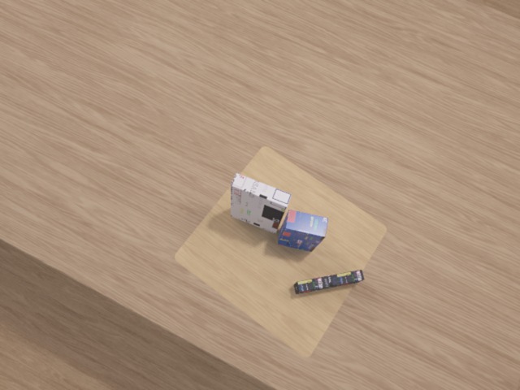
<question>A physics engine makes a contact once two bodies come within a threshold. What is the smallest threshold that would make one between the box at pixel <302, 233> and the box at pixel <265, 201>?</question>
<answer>0.5 centimeters</answer>
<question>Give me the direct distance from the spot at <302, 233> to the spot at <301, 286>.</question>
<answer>10.1 centimeters</answer>
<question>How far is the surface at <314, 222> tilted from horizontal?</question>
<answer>0°</answer>
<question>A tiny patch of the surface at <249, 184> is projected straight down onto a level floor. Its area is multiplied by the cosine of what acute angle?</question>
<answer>0°</answer>
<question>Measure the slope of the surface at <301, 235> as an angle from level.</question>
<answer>88°</answer>
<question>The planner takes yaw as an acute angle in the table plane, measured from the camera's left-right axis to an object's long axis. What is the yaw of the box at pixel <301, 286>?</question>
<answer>11°</answer>
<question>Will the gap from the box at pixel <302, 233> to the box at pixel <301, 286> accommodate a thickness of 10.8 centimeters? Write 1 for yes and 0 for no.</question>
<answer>0</answer>
